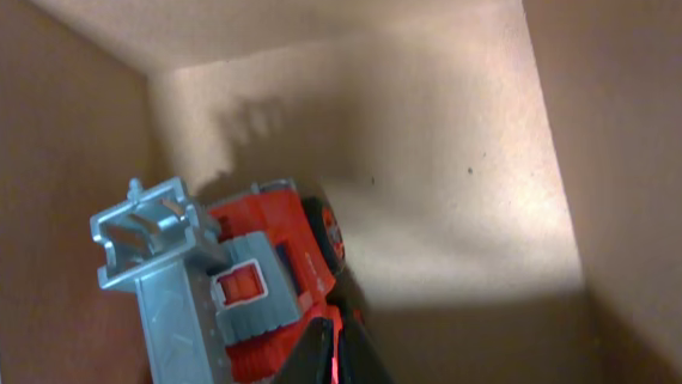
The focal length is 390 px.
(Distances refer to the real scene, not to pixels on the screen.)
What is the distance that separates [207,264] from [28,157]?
0.058 metres

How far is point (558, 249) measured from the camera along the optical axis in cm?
16.8

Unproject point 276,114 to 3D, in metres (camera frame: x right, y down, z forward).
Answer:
(-0.029, -0.035, 0.177)

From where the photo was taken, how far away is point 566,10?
0.144 m

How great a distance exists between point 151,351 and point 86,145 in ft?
0.255

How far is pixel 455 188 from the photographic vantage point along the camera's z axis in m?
0.172

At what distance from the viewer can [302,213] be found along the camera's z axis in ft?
0.448

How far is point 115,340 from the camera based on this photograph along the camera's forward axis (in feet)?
0.404

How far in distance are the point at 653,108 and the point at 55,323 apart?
0.176m

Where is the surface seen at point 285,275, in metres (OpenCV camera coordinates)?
(-0.016, 0.024, 0.109)

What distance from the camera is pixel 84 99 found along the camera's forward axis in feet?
0.427

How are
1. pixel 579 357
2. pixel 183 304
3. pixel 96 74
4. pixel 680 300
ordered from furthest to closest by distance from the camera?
pixel 579 357
pixel 96 74
pixel 680 300
pixel 183 304

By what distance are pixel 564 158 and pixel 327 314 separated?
11.8cm

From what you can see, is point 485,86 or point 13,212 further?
point 485,86

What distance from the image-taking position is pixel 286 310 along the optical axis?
0.345 feet

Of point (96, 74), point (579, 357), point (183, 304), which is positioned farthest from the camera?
point (579, 357)

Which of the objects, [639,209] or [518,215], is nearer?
[639,209]

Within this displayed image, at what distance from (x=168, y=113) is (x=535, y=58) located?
16.7 cm

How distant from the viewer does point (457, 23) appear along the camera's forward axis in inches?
6.95

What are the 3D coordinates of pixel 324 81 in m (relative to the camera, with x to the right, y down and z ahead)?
(-0.008, -0.050, 0.177)

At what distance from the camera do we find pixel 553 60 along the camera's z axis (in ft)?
0.521

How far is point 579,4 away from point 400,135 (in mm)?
78

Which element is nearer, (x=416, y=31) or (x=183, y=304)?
(x=183, y=304)
